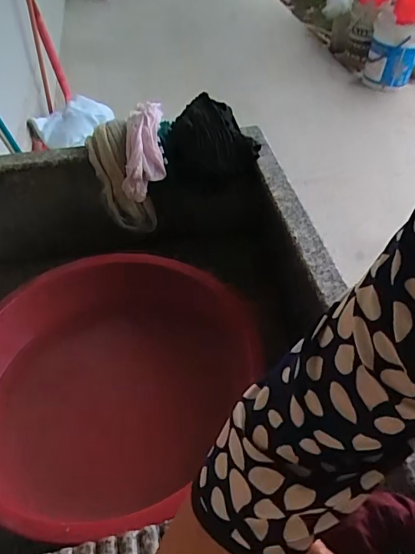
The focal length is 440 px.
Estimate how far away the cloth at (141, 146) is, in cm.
67.8
